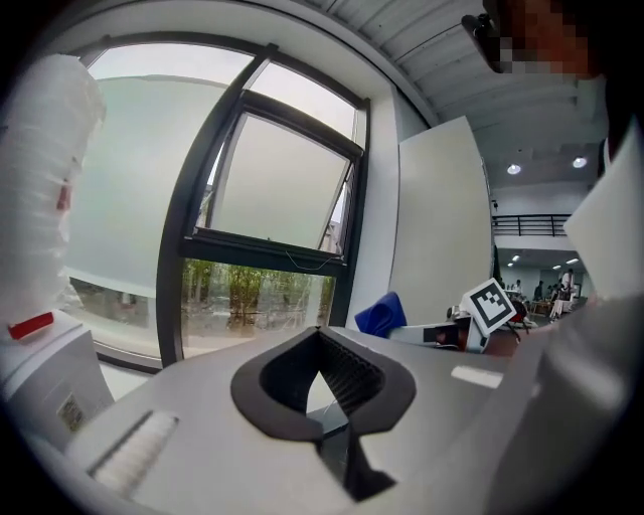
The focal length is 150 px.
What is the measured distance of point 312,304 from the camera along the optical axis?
45.90 inches

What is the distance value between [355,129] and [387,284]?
1.271 meters

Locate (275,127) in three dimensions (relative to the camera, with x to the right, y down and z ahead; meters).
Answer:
(-0.274, -0.795, 0.752)

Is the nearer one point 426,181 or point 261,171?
point 426,181

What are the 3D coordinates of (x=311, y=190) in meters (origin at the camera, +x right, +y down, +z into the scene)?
(-0.058, -0.450, 0.997)

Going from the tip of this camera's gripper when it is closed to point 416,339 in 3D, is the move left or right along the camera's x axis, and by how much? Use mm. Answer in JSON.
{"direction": "right", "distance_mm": 127}

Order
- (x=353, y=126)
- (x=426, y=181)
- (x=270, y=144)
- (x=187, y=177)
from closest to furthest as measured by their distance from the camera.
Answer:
(x=187, y=177), (x=426, y=181), (x=270, y=144), (x=353, y=126)

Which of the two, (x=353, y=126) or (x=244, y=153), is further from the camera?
(x=353, y=126)

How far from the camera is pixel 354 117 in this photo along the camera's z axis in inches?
41.37

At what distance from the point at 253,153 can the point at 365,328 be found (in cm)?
101.5

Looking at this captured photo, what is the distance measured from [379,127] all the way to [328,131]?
41.8 cm

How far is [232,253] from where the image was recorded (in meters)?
0.612

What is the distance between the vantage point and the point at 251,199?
848mm

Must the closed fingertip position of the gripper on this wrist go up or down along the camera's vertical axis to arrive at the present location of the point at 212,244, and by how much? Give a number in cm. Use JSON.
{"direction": "up", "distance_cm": 9.9}

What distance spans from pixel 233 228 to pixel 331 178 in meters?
0.749

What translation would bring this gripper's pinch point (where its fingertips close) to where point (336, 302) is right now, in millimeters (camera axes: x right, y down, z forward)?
(102, 251, 856)

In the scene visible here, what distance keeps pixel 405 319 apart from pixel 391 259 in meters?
0.557

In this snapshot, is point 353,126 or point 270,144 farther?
point 353,126

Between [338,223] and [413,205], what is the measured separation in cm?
51.8

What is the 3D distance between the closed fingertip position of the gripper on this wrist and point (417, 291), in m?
0.631

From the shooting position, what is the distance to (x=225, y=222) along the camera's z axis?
32.43 inches

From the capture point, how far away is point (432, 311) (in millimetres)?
507

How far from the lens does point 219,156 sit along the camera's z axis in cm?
68.3

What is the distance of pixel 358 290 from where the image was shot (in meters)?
0.872

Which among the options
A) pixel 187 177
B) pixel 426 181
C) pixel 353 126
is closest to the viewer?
pixel 187 177

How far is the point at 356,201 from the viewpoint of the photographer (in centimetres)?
93.9

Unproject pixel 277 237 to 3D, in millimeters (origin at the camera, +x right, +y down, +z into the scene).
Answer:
(-284, -120, 988)
